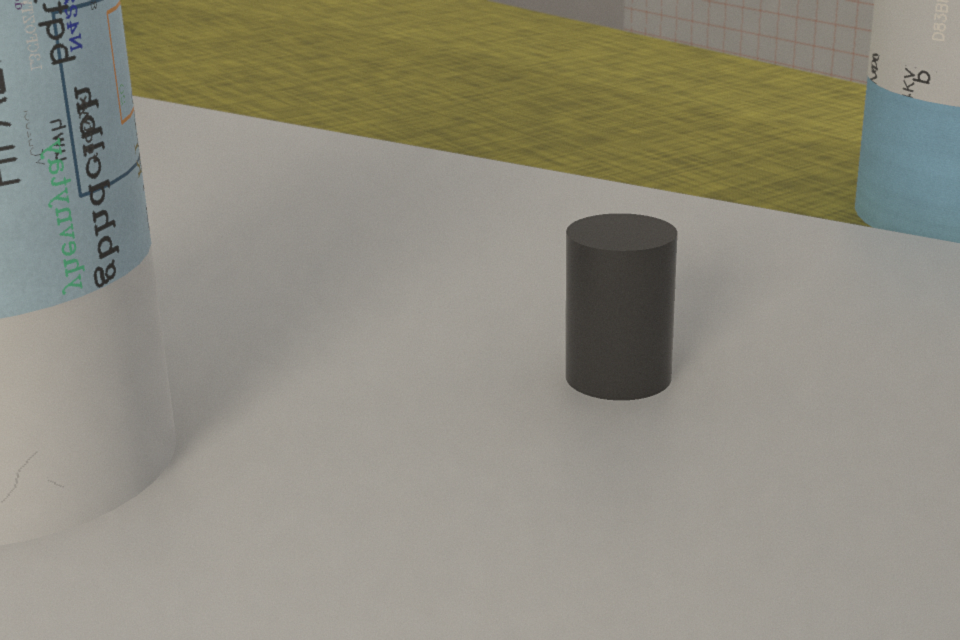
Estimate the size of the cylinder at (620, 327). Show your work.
True size: about 3.8 cm
Edge pixels: (620, 400), (622, 213)
Apparent size = sqrt((622 - 620)^2 + (400 - 213)^2) = 187 px
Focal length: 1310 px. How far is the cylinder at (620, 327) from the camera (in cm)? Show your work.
Depth = focal length * true size / apparent size = 1310 * 3.8 / 187 = 26.6 cm
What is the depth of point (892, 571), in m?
0.20
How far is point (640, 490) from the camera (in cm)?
22.9
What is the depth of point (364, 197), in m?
0.38
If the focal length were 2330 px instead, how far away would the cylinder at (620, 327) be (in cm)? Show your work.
Depth = focal length * true size / apparent size = 2330 * 3.8 / 187 = 47.3 cm
